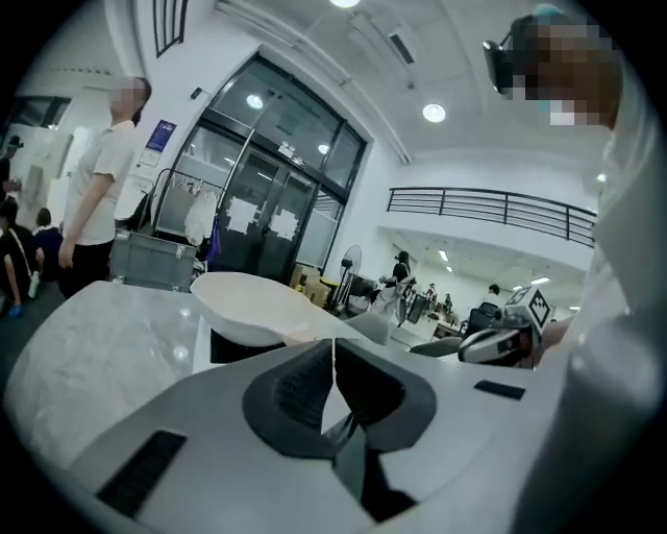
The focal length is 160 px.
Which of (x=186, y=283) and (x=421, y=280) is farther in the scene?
(x=421, y=280)

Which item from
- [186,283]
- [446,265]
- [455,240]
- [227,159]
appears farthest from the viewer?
[446,265]

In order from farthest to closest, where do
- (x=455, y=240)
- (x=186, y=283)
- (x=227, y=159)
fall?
(x=455, y=240), (x=227, y=159), (x=186, y=283)

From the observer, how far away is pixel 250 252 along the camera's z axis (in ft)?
8.767

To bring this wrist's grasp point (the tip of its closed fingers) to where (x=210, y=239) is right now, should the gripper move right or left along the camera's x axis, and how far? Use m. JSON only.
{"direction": "left", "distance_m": 1.705}

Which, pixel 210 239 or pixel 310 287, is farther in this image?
pixel 310 287

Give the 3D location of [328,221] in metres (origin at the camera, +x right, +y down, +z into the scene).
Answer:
(-0.097, -1.033, 3.738)

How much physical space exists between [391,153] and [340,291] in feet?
14.266

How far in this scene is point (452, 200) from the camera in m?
3.109

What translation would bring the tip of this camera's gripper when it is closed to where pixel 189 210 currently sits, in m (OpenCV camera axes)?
(-2.105, -0.844, 1.654)

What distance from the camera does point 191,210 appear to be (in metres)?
1.754

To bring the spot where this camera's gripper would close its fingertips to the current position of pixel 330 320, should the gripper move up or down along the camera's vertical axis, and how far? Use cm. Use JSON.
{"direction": "down", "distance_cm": 25.7}

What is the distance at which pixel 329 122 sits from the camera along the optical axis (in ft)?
10.038

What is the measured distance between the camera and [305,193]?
311.6 cm

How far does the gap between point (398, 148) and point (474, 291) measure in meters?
5.233

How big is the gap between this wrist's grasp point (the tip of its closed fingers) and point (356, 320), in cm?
103.3

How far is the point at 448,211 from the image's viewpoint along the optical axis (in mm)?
3168

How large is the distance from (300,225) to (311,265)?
3.224 ft

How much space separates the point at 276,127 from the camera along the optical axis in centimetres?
239.4

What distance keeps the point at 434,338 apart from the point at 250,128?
5342 mm

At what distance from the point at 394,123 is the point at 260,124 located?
3303 millimetres

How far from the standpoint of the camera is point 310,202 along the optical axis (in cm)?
321.6

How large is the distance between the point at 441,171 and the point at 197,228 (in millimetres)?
5419

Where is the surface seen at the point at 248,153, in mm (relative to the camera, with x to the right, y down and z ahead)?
(-1447, -1901, 2196)

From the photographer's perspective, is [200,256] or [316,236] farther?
[316,236]

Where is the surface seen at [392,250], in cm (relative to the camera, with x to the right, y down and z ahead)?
(207.4, -46.7, 528.3)

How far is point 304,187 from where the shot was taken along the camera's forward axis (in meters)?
3.062
